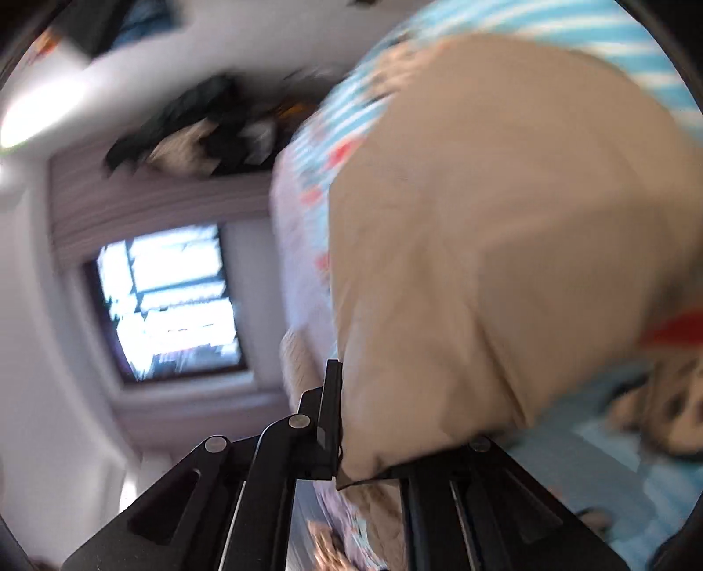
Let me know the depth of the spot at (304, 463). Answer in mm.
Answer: Roughly 65 mm from the viewpoint.
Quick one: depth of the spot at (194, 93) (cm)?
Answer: Around 88.9 cm.
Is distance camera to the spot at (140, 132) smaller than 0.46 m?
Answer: No
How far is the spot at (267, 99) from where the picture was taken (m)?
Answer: Around 1.267 m.
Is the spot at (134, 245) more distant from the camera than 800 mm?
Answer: Yes
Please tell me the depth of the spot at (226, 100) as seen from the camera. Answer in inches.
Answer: Around 39.1 in.
